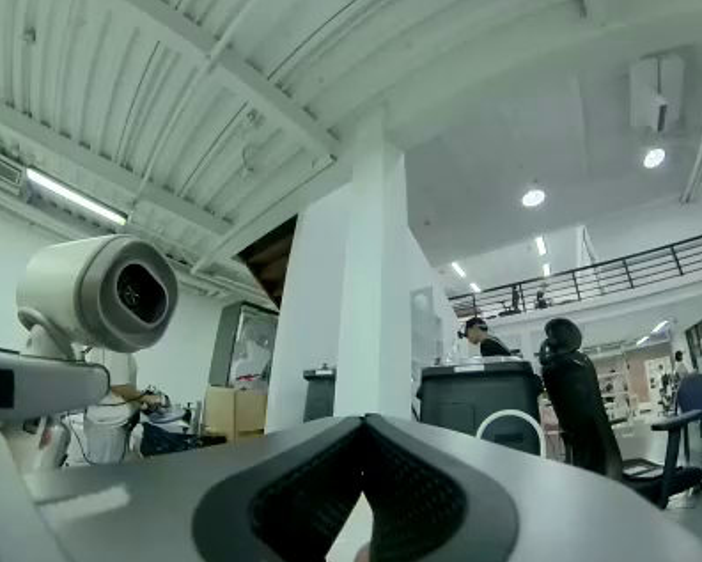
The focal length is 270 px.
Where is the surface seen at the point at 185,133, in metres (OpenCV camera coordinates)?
(-1.376, -1.214, 1.889)

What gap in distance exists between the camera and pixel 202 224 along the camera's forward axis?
9.069 ft

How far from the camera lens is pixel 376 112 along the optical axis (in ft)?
5.446

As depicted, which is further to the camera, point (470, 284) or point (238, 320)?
point (470, 284)

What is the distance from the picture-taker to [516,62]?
1.033 meters

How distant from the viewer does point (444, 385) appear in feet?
3.893

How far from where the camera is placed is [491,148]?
4638 mm

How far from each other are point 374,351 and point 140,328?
0.915m

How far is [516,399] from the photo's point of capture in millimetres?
993

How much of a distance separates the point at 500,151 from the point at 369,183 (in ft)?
15.815

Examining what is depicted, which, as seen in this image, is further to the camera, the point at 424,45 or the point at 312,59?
the point at 312,59

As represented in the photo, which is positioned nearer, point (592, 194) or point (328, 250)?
point (328, 250)

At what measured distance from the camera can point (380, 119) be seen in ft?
5.241

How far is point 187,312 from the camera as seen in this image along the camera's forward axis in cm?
387.6

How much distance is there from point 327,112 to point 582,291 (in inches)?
241.43

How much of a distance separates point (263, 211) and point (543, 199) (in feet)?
20.200

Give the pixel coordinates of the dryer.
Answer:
[101, 295]

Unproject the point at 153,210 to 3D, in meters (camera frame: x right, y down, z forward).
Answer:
(-2.344, -0.845, 2.766)
